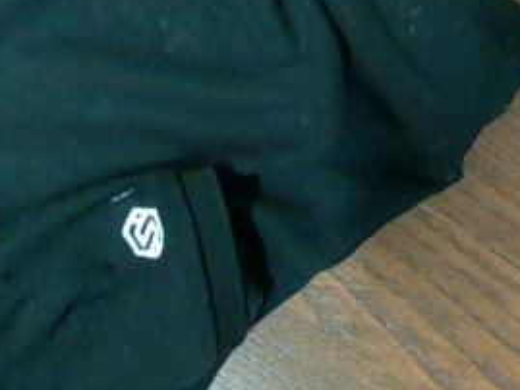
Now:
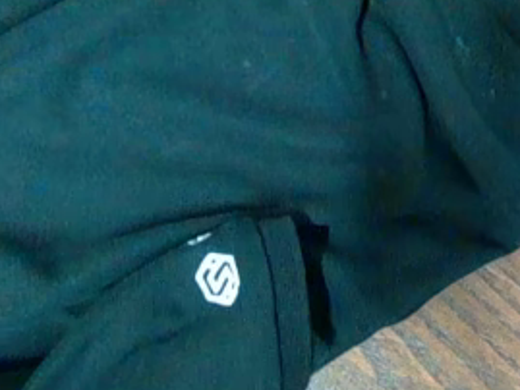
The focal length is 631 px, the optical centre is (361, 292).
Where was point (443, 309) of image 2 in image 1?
[380, 251]
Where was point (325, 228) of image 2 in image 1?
[255, 178]
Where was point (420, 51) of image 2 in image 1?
out of view
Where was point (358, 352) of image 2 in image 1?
[299, 299]
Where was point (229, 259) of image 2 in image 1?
[152, 213]
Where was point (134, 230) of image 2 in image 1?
[64, 195]
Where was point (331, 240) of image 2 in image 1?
[262, 189]
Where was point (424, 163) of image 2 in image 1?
[347, 105]
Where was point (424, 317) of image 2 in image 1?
[361, 260]
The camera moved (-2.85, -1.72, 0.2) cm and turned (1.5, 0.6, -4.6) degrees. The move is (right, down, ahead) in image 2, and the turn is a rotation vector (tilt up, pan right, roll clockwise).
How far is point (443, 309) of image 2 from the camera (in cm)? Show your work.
Same point in image 1: (380, 251)
Lens distortion: small
Corrected for the turn = (380, 251) rotated by (-1.5, -0.6, 4.6) degrees = (376, 269)
Parallax in x = 376 - 443 = -67 px
Pixels from centre = 376 - 361 = 15 px
Depth = (focal length * move right - pixels from centre * move ahead) / parallax = (631 * (-2.85) - 15 * 0.2) / (-67) = (-1798.35 - 3) / (-67) = -1801.35 / (-67) = 26.9 cm
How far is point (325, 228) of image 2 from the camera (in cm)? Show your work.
Same point in image 1: (255, 178)
Lens distortion: small
Corrected for the turn = (255, 178) rotated by (-1.5, -0.6, 4.6) degrees = (258, 186)
Parallax in x = 258 - 325 = -67 px
Pixels from centre = 258 - 361 = -103 px
Depth = (focal length * move right - pixels from centre * move ahead) / parallax = (631 * (-2.85) - (-103) * 0.2) / (-67) = (-1798.35 - (-20.6)) / (-67) = -1777.75 / (-67) = 26.5 cm
